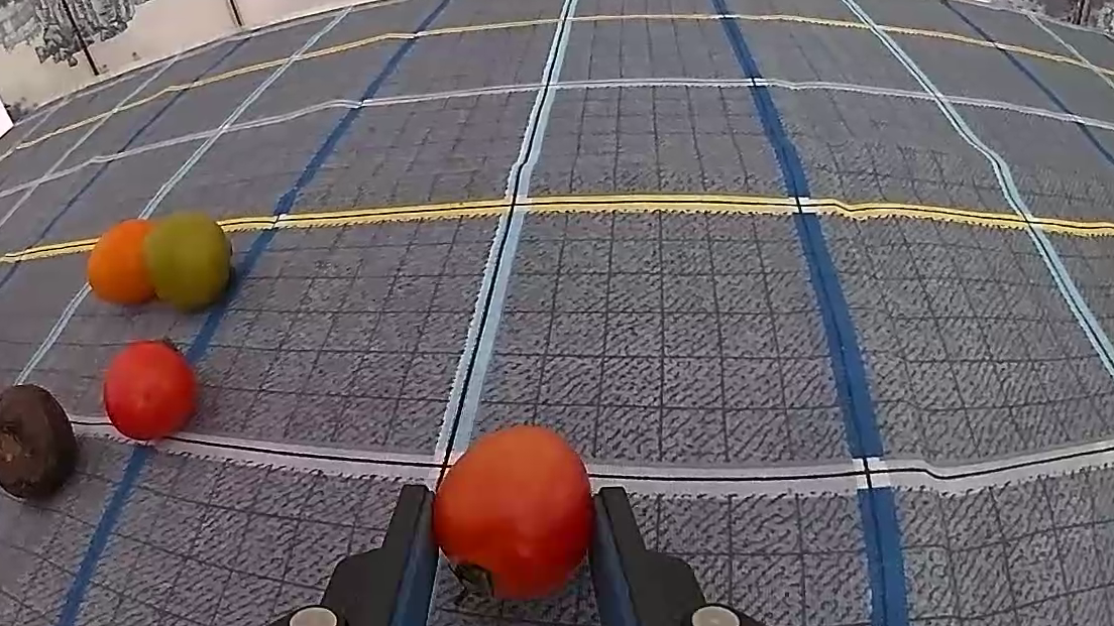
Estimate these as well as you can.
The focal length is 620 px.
Which one is more in the foreground, the green fruit near (189,260) or the red tomato? the red tomato
How wide does the hand have to open to take the red tomato in meters? 0.027 meters
How far off is the dark fruit near (30,441) from whoever took this picture in meters? 0.155 meters
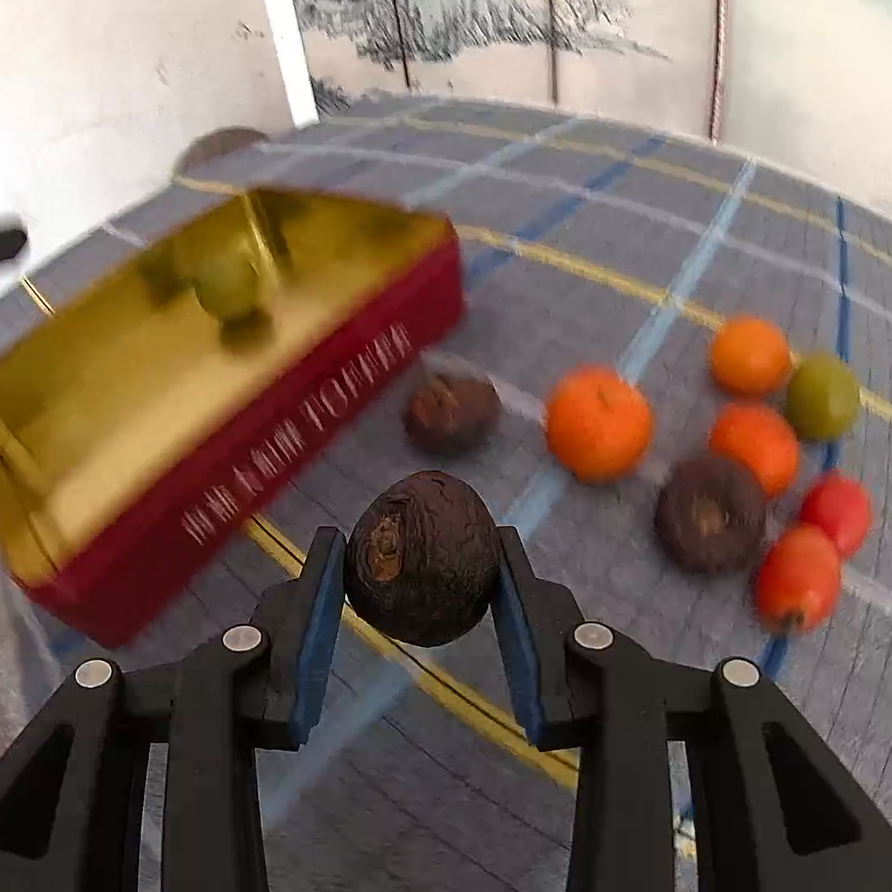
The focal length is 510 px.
Which one is more in the foreground, the dark brown wrinkled fruit near (423,557) or the red toffee tin? the dark brown wrinkled fruit
How wide does the hand have to open to take the dark brown wrinkled fruit near (423,557) in meters? 0.033 meters
How far off is the green fruit near (822,397) from whoever took this picture in meters? 0.158 meters
